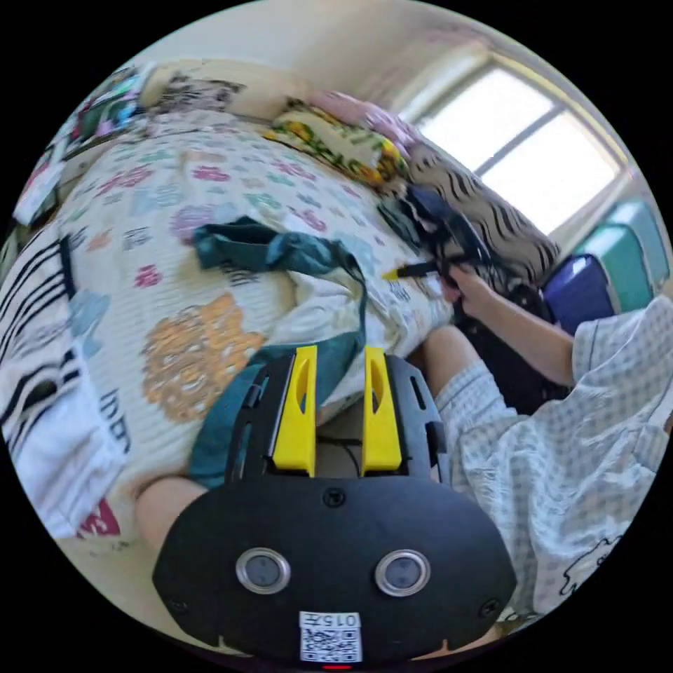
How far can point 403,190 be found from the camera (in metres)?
1.010

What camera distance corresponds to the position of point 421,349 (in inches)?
31.15

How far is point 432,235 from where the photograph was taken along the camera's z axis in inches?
42.11

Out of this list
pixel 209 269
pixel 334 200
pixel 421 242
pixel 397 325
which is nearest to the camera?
pixel 209 269

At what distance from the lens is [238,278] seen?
0.399 meters

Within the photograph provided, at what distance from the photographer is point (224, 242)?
0.344 meters

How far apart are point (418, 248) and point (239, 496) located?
1.345 meters

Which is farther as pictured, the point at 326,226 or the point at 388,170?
the point at 388,170

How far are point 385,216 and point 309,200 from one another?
2.020 ft

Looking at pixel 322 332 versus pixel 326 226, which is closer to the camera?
pixel 322 332

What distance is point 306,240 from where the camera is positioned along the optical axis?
455 mm

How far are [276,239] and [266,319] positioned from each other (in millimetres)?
185

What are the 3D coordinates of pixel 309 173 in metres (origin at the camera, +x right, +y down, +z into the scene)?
(-0.176, -1.000, 0.895)

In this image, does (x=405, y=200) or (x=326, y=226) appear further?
(x=405, y=200)

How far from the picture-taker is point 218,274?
37.9 cm

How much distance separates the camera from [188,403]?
252 mm

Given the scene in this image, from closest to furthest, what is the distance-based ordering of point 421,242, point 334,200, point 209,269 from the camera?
point 209,269 → point 334,200 → point 421,242

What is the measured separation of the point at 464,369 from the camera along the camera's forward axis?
0.567 meters

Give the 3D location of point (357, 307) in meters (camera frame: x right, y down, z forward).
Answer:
(0.049, -0.095, 0.511)

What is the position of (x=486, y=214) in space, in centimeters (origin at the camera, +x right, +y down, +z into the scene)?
(104.5, -91.0, 97.5)

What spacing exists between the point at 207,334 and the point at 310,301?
22.9 centimetres

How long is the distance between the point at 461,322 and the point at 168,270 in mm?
1397

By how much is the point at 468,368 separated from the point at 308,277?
0.566 meters
